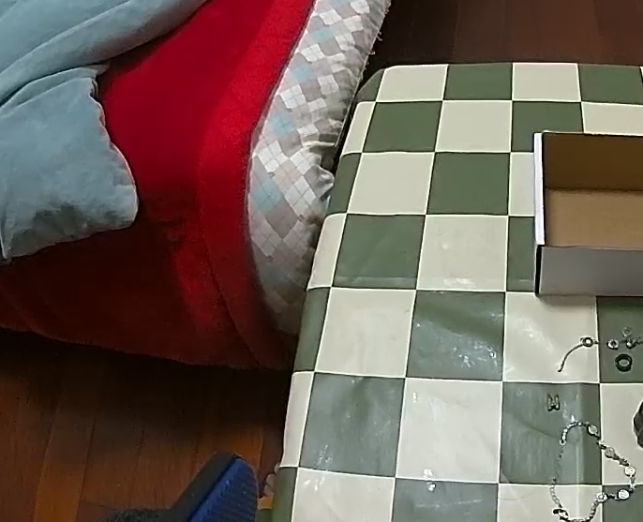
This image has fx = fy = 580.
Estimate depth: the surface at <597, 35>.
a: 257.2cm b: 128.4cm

b: 128.4cm

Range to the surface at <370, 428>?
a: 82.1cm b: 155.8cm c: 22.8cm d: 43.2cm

d: 43.2cm

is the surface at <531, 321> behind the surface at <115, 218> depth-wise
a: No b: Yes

a: No

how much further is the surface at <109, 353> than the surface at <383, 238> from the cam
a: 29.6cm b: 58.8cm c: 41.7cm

b: 58.8cm

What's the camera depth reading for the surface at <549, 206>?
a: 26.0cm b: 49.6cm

b: 49.6cm

